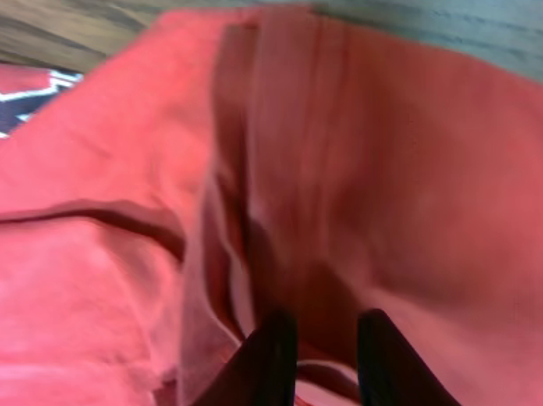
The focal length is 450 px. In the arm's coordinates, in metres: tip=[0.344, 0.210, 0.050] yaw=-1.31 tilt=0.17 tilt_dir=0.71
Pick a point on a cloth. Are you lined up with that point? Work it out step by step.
Cloth: at (295, 163)
Where the gripper would land: (334, 254)
Offset right in the image ≈ -0.012 m
Offset up in the image ≈ 0.026 m
Image right, in the arm's axes = (cos(yaw), sin(yaw)) = (cos(-1.31), sin(-1.31)) = (0.258, -0.966)
Image up, in the arm's axes = (-sin(yaw), cos(yaw)) = (0.966, 0.258)
Move = offset right * image right + offset up * image up = -0.012 * (0.258, -0.966) + 0.026 * (0.966, 0.258) = (0.022, 0.018) m
Target = tip + move = (0.344, 0.210) + (0.022, 0.018) = (0.366, 0.228) m
Length of the move = sqrt(0.022^2 + 0.018^2) = 0.028 m
Lined up (within 0.02 m)? 0.028 >= 0.02, so no
